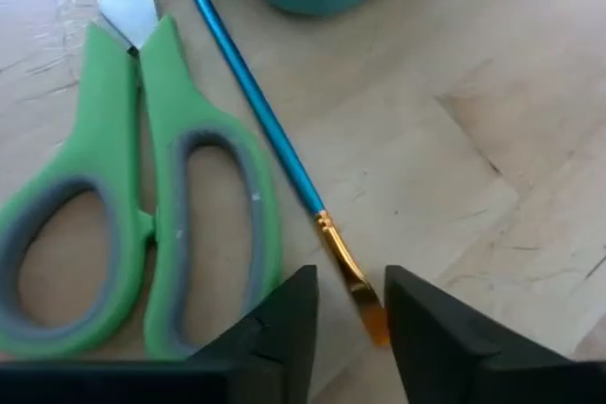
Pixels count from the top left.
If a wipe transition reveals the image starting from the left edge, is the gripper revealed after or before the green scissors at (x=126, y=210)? After.
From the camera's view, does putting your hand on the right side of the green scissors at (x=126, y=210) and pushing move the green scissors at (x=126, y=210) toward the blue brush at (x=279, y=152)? No.
